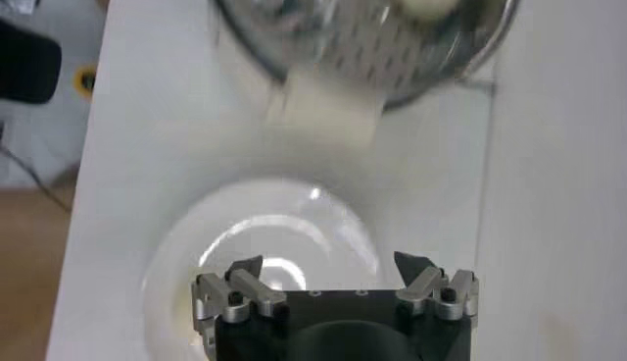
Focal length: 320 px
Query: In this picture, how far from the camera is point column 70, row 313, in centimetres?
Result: 36.8 cm
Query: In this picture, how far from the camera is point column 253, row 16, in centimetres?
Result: 27.3 cm
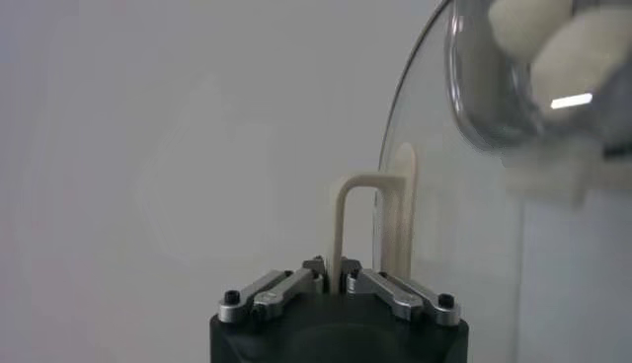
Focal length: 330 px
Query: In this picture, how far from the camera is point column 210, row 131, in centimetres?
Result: 58.4 cm
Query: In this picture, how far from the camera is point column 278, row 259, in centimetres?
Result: 57.7 cm
